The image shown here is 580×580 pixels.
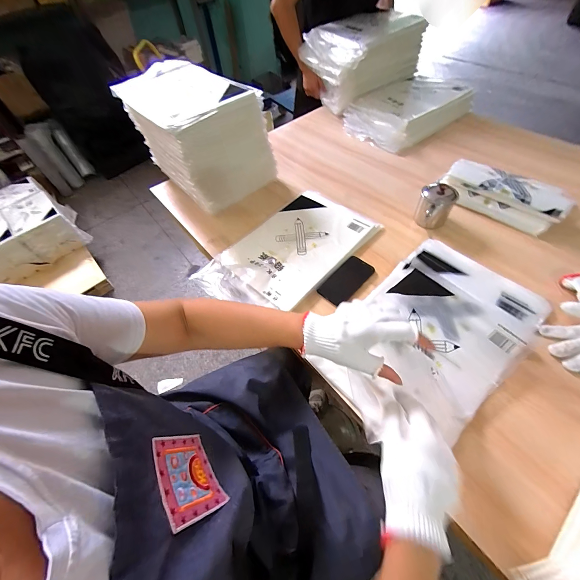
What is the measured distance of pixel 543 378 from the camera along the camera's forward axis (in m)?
0.55

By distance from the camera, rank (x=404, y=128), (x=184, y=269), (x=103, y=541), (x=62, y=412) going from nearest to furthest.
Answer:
(x=103, y=541), (x=62, y=412), (x=404, y=128), (x=184, y=269)

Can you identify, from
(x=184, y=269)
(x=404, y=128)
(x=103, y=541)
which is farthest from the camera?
(x=184, y=269)

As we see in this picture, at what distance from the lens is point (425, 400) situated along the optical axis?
0.50 m

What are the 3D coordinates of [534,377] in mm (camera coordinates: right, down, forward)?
(477, 171, 547)

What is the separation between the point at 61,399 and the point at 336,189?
89.4cm

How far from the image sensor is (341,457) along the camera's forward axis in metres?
0.57

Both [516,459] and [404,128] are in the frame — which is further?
[404,128]

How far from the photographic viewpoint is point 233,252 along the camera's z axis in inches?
30.63

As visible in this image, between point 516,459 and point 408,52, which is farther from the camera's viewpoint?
point 408,52

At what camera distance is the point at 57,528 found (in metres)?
0.17

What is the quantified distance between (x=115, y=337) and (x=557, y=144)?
5.297 ft

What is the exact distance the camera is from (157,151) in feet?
3.14

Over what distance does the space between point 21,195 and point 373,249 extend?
2437 millimetres

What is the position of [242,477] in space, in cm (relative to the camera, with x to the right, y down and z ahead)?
(-5.7, 22.3, 33.2)

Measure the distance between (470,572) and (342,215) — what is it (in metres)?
1.34

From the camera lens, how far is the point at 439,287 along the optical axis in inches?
25.81

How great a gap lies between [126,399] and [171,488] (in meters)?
0.09

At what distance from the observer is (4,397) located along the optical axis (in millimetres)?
184

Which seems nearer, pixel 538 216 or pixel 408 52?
pixel 538 216

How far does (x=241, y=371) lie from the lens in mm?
635

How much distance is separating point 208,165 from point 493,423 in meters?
0.89

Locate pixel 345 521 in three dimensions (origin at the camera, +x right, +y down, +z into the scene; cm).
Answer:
(9.5, 39.8, 48.0)
